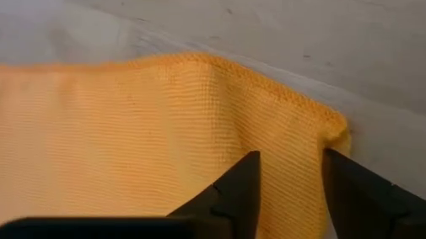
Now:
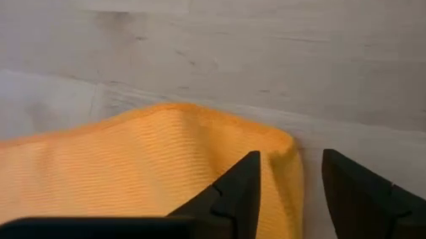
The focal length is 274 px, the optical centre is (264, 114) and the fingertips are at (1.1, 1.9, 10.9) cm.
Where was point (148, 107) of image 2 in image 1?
[174, 53]
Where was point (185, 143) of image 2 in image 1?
[210, 101]
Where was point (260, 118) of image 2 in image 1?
[297, 86]
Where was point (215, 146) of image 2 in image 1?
[243, 110]
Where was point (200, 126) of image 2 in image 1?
[229, 85]
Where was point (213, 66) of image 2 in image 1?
[252, 19]
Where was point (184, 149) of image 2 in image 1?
[209, 108]
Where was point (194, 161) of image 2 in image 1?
[218, 123]
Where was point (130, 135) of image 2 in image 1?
[152, 81]
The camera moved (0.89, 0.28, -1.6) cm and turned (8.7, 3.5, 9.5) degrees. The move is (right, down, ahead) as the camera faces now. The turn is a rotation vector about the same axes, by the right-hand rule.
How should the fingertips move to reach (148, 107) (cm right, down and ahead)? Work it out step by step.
In image 1: (174, 53)
Lens distortion: small
Corrected for the turn = (174, 53) rotated by (-8.7, -3.5, -9.5) degrees = (151, 112)
Parallax in y = 112 − 107 = 5 px, too small to triangulate
Depth by eye ≈ 16.0 cm
Right of the camera = (x − centre x) × depth ÷ focal length = (148 − 264) × 16.0 ÷ 274 = -6.8 cm
Down from the camera = (y − centre y) × depth ÷ focal length = (107 − 114) × 16.0 ÷ 274 = -0.4 cm
Offset = (right, down, depth) − fingertips = (-6.8, -0.4, 16.0) − (1.1, 1.9, 10.9) = (-7.9, -2.3, 5.1) cm
Would closing now pinch that exact spot? no
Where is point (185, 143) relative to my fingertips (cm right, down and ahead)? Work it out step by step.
In image 1: (210, 101)
Lens distortion: small
Corrected for the turn = (210, 101) rotated by (-8.7, -3.5, -9.5) degrees = (194, 153)
Parallax in y = 153 − 143 = 10 px
Pixels from centre = 153 − 114 = 39 px
Depth = (focal length × move down − pixels from centre × move ahead) ÷ parallax = (274 × 0.28 − 39 × (-1.6)) ÷ 10 = (76.72 − (-62.4)) ÷ 10 = 139.12 ÷ 10 = 13.9 cm
Right of the camera = (x − centre x) × depth ÷ focal length = (185 − 264) × 13.9 ÷ 274 = -4.0 cm
Down from the camera = (y − centre y) × depth ÷ focal length = (143 − 114) × 13.9 ÷ 274 = 1.5 cm
Offset = (right, down, depth) − fingertips = (-4.0, 1.5, 13.9) − (1.1, 1.9, 10.9) = (-5.1, -0.4, 3.0) cm
Would closing now pinch that exact spot? no
